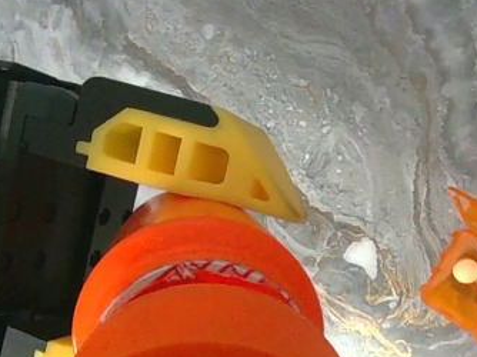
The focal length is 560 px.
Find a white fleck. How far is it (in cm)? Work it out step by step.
Location: (360, 252)
Edge pixels: (349, 244), (377, 264)
Apparent span = √((377 - 349)² + (264 - 244)²) = 34 px
Real span ≈ 1.8 cm
Distance = focal length · real span / apparent span = 560 · 1.8 / 34 = 29.6 cm
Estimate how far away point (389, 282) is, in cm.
28.4
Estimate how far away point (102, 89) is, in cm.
15.4
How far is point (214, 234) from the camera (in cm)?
11.4
